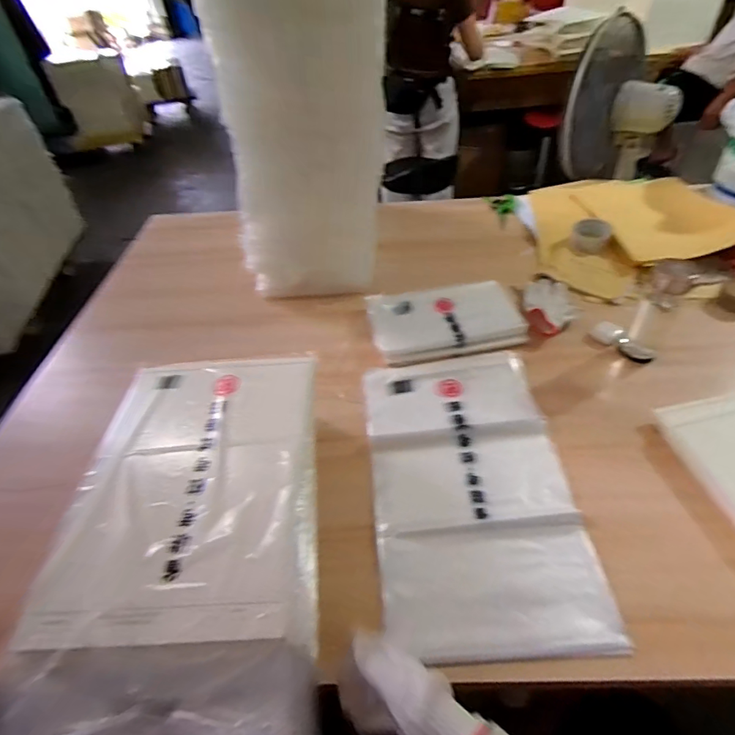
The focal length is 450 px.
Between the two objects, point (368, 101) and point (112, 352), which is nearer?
point (368, 101)

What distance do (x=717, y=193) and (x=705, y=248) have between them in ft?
1.21

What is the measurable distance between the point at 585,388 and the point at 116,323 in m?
1.06

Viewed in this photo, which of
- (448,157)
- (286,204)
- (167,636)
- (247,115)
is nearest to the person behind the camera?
(167,636)

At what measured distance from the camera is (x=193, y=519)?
522 millimetres

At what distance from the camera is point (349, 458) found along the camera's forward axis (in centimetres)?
74.1

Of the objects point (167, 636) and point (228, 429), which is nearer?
point (167, 636)

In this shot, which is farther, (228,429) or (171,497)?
(228,429)

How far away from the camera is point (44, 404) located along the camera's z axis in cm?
97.7

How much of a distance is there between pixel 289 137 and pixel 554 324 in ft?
2.02

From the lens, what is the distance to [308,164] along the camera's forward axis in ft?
2.76

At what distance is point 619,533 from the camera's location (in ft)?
2.06

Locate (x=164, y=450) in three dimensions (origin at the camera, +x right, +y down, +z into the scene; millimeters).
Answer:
(-260, 105, 585)

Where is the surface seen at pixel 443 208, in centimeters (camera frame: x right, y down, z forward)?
(22.0, -45.8, 129.4)

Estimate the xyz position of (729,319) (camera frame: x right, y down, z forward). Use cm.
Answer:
(75.4, -10.1, 93.7)

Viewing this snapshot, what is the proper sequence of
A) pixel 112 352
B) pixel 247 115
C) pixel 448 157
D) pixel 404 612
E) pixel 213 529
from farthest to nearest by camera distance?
pixel 448 157 → pixel 112 352 → pixel 247 115 → pixel 404 612 → pixel 213 529

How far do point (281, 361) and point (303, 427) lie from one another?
12.5 centimetres

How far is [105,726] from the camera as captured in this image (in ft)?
1.32

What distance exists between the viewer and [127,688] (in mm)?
422

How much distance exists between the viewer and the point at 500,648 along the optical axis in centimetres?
53.7

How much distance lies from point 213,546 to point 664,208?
4.223 feet

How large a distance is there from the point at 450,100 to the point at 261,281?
67.20 inches

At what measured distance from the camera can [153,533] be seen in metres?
0.50
